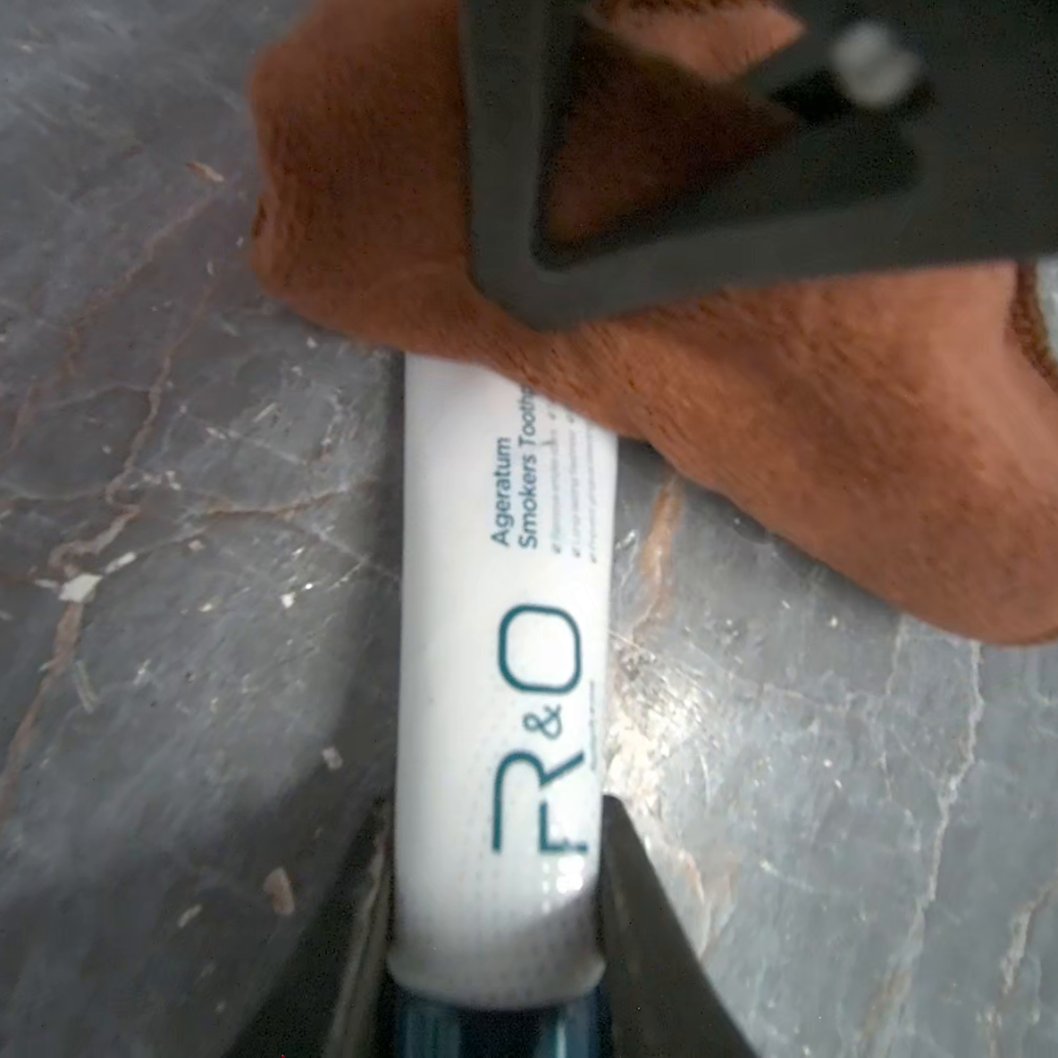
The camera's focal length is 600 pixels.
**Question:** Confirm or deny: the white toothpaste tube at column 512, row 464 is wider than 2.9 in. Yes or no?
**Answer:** No

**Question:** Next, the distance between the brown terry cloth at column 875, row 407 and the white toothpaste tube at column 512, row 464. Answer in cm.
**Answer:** Roughly 5.5 cm.

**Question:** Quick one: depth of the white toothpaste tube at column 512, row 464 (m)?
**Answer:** It's about 0.092 m away.

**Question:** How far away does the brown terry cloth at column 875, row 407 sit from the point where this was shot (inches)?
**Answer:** 3.6 in or so.

